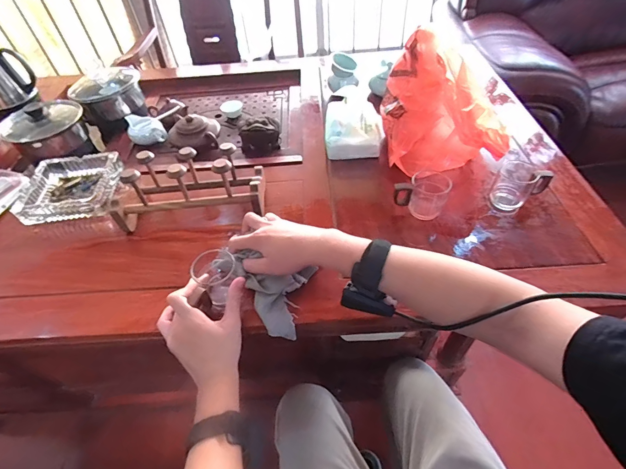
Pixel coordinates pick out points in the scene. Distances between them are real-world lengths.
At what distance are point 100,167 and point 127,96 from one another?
0.262 metres

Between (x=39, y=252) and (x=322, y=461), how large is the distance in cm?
56.8

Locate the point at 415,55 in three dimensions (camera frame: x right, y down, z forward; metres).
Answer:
(0.176, -0.308, 0.601)

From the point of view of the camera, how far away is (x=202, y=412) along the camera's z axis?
40.1 centimetres

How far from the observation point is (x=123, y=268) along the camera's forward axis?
0.535 m

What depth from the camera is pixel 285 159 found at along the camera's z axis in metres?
0.710

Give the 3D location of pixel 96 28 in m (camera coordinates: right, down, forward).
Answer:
(-1.126, -1.071, 1.817)

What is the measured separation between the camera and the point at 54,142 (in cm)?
73.8

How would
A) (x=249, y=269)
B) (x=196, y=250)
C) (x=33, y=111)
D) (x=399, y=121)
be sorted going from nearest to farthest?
1. (x=249, y=269)
2. (x=196, y=250)
3. (x=399, y=121)
4. (x=33, y=111)

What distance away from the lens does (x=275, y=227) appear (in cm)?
49.3

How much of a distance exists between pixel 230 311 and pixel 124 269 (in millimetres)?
202

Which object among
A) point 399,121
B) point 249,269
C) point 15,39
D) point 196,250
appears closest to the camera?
point 249,269

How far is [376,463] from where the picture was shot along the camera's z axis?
920 millimetres

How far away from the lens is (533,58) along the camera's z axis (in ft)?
4.175

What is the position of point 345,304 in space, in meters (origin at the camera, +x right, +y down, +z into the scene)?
(0.043, 0.092, 0.461)

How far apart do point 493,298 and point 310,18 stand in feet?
7.783

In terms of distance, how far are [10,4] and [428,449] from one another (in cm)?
247.2

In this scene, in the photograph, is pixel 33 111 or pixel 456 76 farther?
pixel 33 111

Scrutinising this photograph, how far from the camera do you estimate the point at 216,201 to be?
580 mm

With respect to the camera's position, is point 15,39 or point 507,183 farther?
point 15,39

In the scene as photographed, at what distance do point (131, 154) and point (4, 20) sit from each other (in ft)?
5.516

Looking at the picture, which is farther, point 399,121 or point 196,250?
point 399,121

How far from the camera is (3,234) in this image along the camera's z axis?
1.984 feet
